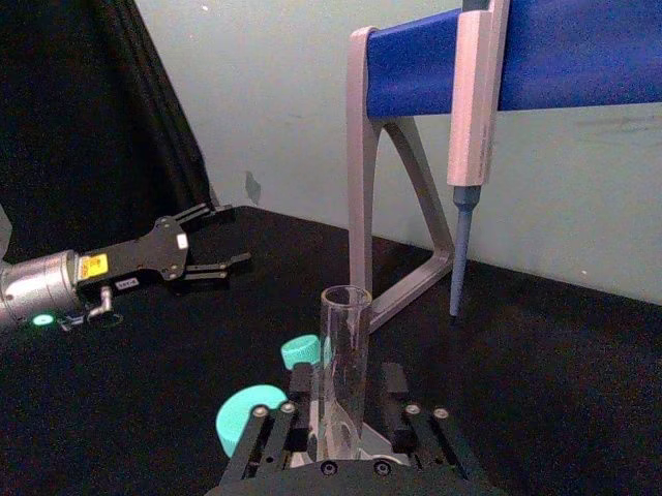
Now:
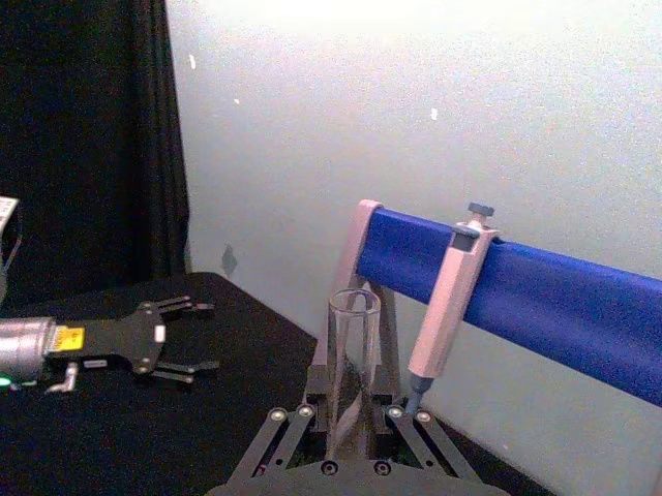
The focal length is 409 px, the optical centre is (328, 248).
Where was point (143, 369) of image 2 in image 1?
[173, 275]
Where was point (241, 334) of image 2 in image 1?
[280, 247]
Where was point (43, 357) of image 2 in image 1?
[74, 286]
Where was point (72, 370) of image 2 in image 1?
[106, 293]
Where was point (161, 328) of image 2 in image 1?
[183, 235]
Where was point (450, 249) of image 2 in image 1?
[461, 17]
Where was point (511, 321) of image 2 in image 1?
[560, 82]
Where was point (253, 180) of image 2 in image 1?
[248, 88]
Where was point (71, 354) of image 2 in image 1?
[100, 279]
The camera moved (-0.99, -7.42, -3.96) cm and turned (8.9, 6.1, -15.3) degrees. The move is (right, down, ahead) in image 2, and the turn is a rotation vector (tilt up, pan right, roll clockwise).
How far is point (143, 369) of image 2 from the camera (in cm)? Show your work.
Match in image 1: (173, 275)
Lens distortion: small
Corrected for the turn = (173, 275) rotated by (-8.9, -6.1, 15.3) degrees = (108, 291)
Disparity in y = 291 - 369 = -78 px
Pixels from centre = 291 - 248 = 43 px
Depth = (focal length * move down - pixels from centre * move ahead) / disparity = (409 * (-7.42) - 43 * (-3.96)) / (-78) = (-3034.78 - (-170.28)) / (-78) = -2864.5 / (-78) = 36.7 cm
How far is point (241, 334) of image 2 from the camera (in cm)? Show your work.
Match in image 1: (280, 247)
Lens distortion: small
Corrected for the turn = (280, 247) rotated by (-8.9, -6.1, 15.3) degrees = (228, 292)
Disparity in y = 292 - 334 = -42 px
Pixels from centre = 292 - 248 = 44 px
Depth = (focal length * move down - pixels from centre * move ahead) / disparity = (409 * (-7.42) - 44 * (-3.96)) / (-42) = (-3034.78 - (-174.24)) / (-42) = -2860.54 / (-42) = 68.1 cm
